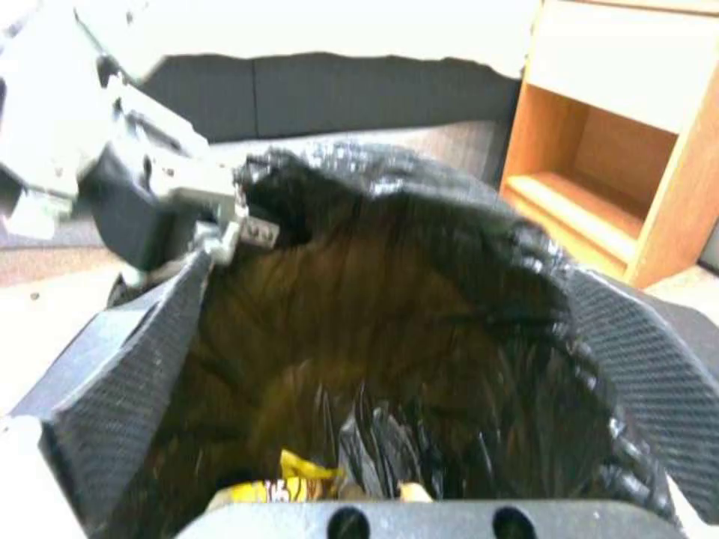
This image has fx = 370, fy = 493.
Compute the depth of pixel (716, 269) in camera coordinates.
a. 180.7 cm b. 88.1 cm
b
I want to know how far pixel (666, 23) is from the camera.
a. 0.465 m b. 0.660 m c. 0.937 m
b
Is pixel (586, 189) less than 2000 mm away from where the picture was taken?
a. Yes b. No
a
